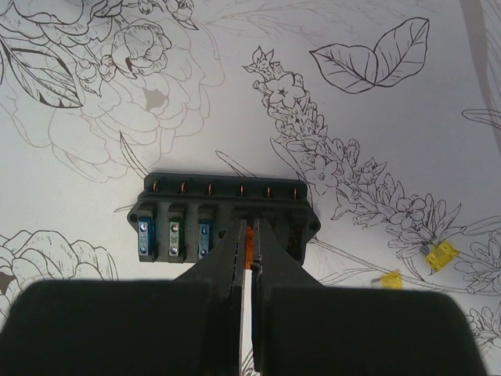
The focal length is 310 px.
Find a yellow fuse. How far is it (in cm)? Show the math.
Location: (444, 252)
Opposite edges: (429, 264), (451, 246)
Apparent span = sqrt((451 - 429)^2 + (264 - 246)^2) = 28 px
Real span ≈ 1.8 cm
Distance from the camera = focal length * real span / apparent span = 310 * 1.8 / 28 = 19.9 cm
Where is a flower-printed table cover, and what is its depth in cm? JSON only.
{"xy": [364, 99], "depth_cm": 17.6}
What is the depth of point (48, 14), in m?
0.160
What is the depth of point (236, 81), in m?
0.171
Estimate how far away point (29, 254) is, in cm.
19.3
